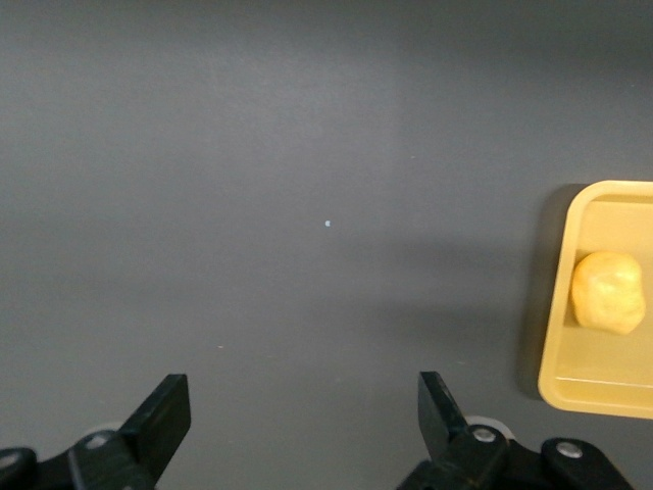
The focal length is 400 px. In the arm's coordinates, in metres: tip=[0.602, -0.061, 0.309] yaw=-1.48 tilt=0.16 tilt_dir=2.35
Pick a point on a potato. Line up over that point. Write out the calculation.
Potato: at (608, 292)
Spot straight below the gripper: (353, 251)
Gap right in the picture: about 0.261 m
Gap up in the picture: about -0.031 m
Picture right, in the arm's axes = (cos(yaw), sin(yaw)) = (cos(-1.48), sin(-1.48)) = (0.091, -0.996)
Picture up, in the arm's axes = (-sin(yaw), cos(yaw)) = (0.996, 0.091)
Move = gap right * picture right + gap up * picture up = 0.261 * (0.091, -0.996) + (-0.031) * (0.996, 0.091) = (-0.007, -0.263) m
New position = tip + move = (0.602, -0.061) + (-0.007, -0.263) = (0.595, -0.324) m
Length of the move = sqrt((-0.007)^2 + (-0.263)^2) = 0.263 m
Lined up before the move (within 0.02 m)? 0.263 >= 0.02, so no
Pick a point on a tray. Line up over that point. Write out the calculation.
Tray: at (560, 305)
Spot straight below the gripper: (353, 251)
Gap right in the picture: about 0.227 m
Gap up in the picture: about -0.054 m
Picture right, in the arm's axes = (cos(yaw), sin(yaw)) = (cos(-1.48), sin(-1.48)) = (0.091, -0.996)
Picture up, in the arm's axes = (-sin(yaw), cos(yaw)) = (0.996, 0.091)
Move = gap right * picture right + gap up * picture up = 0.227 * (0.091, -0.996) + (-0.054) * (0.996, 0.091) = (-0.033, -0.231) m
New position = tip + move = (0.602, -0.061) + (-0.033, -0.231) = (0.569, -0.292) m
Length of the move = sqrt((-0.033)^2 + (-0.231)^2) = 0.233 m
Lined up before the move (within 0.02 m)? 0.233 >= 0.02, so no
